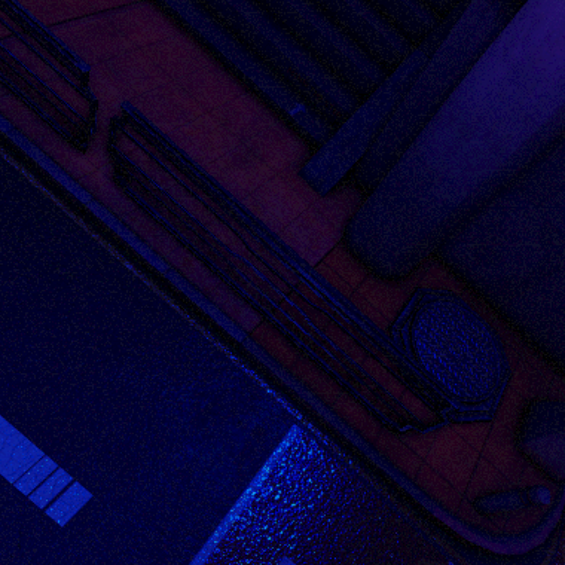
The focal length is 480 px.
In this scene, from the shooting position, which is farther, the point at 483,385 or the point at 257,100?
the point at 257,100

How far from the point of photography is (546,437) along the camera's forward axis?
623cm

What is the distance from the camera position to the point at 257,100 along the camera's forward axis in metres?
8.17

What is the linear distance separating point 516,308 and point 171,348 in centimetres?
553

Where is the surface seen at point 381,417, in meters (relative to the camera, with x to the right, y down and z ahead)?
(1.28, 1.74, 5.89)

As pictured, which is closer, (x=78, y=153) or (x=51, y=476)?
(x=51, y=476)

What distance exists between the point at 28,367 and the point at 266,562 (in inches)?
125

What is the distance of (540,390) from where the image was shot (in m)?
7.28

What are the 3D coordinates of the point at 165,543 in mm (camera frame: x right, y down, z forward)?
(-1133, 2579, 4617)

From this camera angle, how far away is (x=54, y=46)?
17.7 ft

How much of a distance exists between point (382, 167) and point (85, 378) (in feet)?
17.3

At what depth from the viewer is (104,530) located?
4512 mm

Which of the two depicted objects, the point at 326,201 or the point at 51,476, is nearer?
the point at 51,476

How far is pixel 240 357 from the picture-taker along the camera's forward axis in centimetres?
591

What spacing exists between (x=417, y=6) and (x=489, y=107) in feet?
15.1

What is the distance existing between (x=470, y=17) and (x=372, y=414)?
4989mm

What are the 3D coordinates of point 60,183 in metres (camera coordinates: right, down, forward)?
(-2.62, -1.15, 6.04)

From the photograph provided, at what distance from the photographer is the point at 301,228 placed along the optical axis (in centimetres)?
710

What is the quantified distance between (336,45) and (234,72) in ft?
5.84

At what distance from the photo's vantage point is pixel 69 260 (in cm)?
577

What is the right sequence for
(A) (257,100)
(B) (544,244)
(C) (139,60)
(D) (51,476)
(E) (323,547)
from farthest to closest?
(A) (257,100) > (C) (139,60) > (B) (544,244) > (E) (323,547) > (D) (51,476)

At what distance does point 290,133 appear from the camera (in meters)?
8.07

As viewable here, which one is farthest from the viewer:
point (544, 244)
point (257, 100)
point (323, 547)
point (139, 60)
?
point (257, 100)
